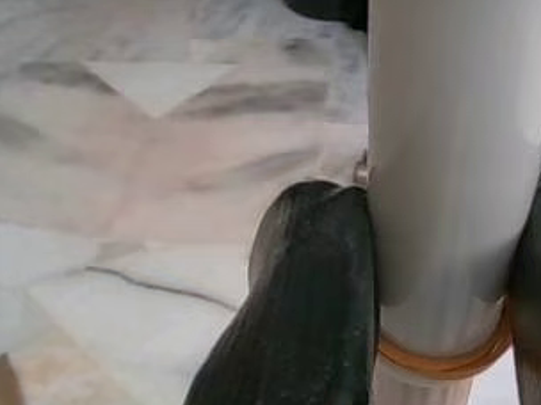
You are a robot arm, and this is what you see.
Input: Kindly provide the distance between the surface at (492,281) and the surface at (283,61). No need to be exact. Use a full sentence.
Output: The distance separating the surface at (492,281) and the surface at (283,61) is roughly 1.29 m.
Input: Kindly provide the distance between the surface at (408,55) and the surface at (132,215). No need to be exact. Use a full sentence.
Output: The distance separating the surface at (408,55) and the surface at (132,215) is roughly 1.05 m.
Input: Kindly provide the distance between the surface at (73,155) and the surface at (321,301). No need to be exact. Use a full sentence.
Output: The distance separating the surface at (73,155) and the surface at (321,301) is roughly 1.17 m.
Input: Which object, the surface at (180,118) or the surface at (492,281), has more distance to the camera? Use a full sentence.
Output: Looking at the surface at (180,118) and the surface at (492,281), the one further back is the surface at (180,118).
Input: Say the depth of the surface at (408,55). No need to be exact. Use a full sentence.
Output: Looking through the camera, the surface at (408,55) is about 0.07 m away.
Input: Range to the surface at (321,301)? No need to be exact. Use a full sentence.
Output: The surface at (321,301) is at a depth of 0.07 m.
